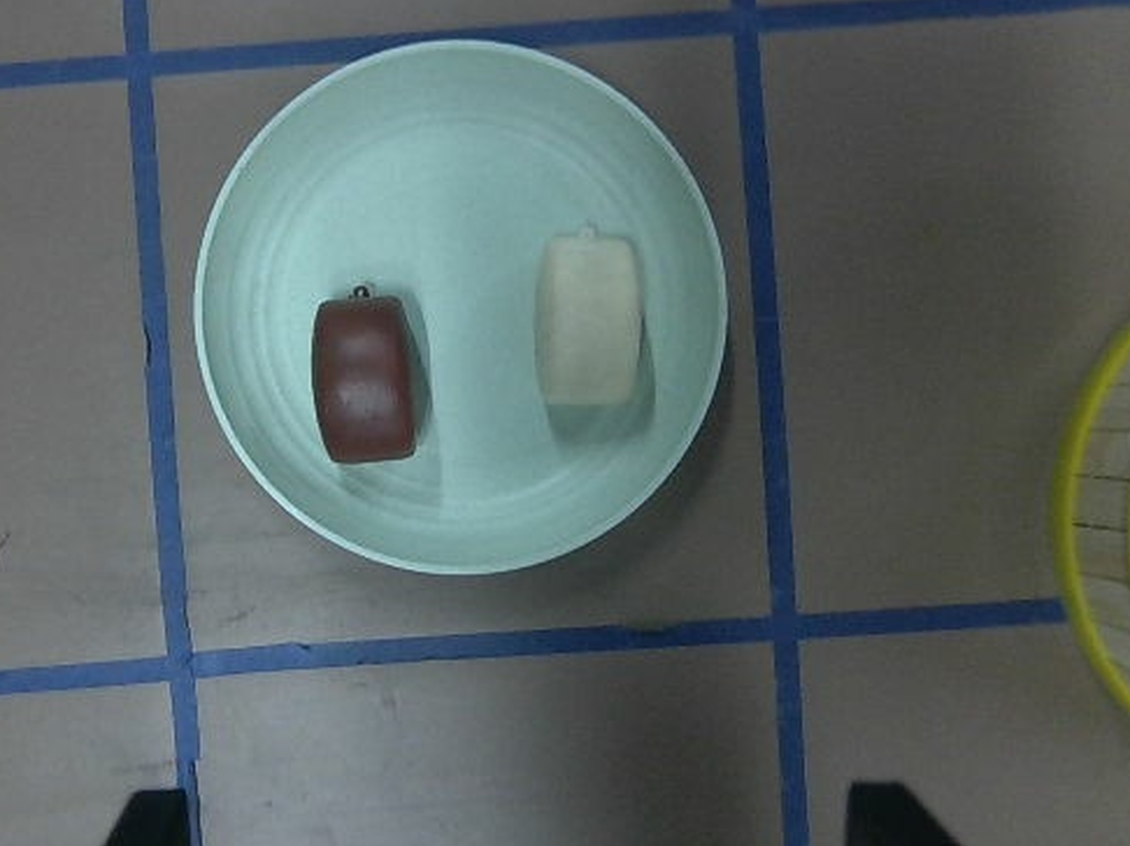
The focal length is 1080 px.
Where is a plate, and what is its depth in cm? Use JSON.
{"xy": [424, 173], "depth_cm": 42.8}
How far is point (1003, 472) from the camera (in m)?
0.427
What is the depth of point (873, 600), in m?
0.429
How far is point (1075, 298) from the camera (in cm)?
42.5
